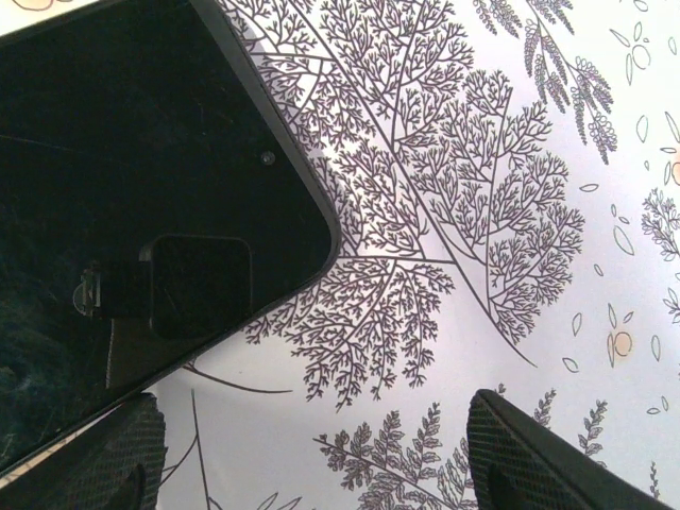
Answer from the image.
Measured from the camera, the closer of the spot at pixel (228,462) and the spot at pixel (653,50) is the spot at pixel (228,462).
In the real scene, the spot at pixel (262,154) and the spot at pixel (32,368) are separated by 61 mm, point to point.
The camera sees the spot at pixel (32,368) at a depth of 80 mm.
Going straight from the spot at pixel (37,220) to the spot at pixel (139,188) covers 19 mm.
